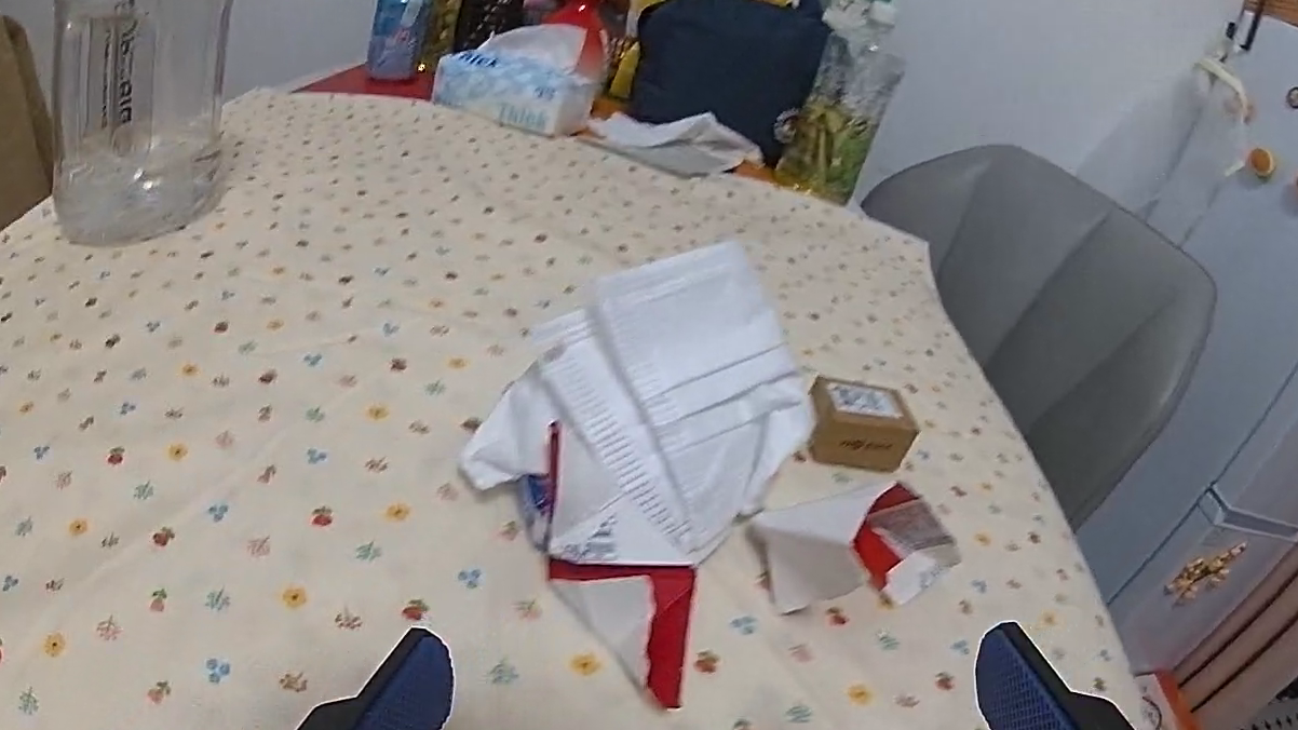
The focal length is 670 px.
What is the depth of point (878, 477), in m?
0.307
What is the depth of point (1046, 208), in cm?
72.4
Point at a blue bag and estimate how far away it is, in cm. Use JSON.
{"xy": [731, 55], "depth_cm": 63.8}
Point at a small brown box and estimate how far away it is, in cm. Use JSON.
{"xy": [863, 426], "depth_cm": 28.9}
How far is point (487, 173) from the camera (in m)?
0.447
